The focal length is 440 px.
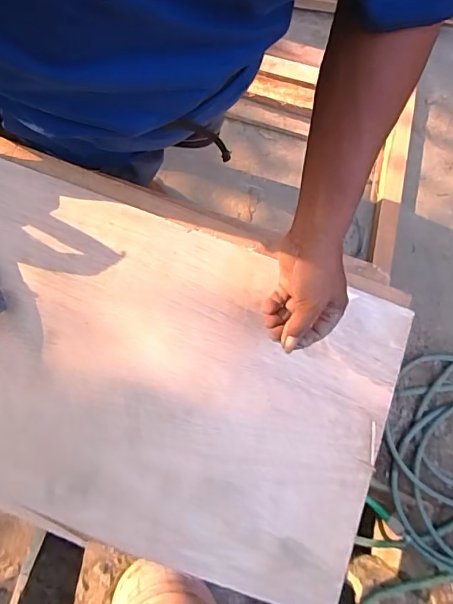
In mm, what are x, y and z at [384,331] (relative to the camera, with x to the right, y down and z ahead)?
(207, 28, 651)

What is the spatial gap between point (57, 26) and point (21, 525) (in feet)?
4.65

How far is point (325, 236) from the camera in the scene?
1.531ft

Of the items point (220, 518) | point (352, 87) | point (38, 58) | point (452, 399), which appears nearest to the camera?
point (38, 58)

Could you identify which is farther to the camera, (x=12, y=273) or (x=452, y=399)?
(x=452, y=399)

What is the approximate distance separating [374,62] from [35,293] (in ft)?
1.52

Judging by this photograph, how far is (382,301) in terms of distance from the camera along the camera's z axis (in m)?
0.66

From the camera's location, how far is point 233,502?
615 mm

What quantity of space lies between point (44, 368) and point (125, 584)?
90.1 cm

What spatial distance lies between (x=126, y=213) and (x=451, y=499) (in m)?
1.29

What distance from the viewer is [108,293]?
57.5cm

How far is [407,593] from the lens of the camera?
4.698ft

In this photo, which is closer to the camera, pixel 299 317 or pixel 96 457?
pixel 299 317

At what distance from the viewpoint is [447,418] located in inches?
56.08

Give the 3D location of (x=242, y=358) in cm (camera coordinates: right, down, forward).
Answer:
(1.4, 6.4, 61.4)

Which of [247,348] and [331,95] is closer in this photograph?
[331,95]

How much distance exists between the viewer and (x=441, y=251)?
1464mm

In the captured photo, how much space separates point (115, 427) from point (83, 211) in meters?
0.28

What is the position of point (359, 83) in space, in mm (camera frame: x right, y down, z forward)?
(119, -204, 391)

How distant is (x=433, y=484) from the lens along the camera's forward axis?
4.686 ft

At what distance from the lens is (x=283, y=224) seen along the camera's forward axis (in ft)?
4.45

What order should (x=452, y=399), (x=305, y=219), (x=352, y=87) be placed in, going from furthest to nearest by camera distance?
(x=452, y=399) > (x=305, y=219) > (x=352, y=87)

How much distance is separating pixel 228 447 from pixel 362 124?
42.1 cm
